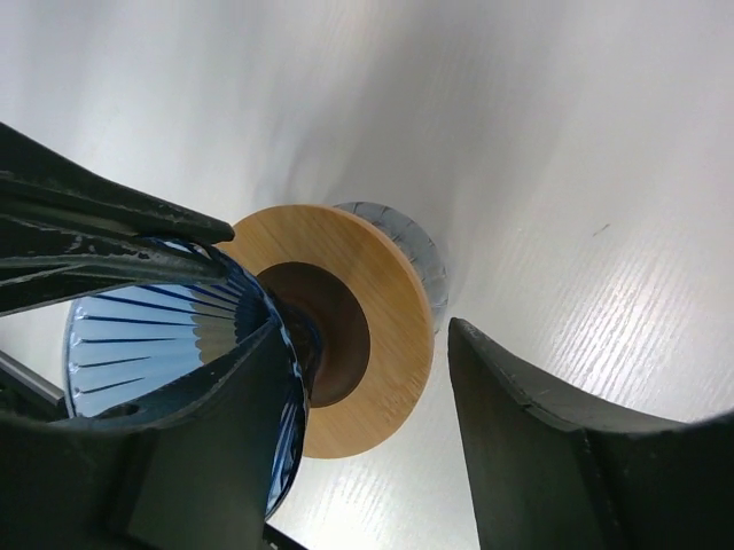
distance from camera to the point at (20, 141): 0.10 meters
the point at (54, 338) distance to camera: 0.42 meters
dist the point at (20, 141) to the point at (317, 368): 0.13 meters
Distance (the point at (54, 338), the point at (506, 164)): 0.42 meters
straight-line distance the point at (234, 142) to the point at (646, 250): 0.27 meters
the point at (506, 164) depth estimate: 0.26 meters
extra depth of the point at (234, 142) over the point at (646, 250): 0.08 meters
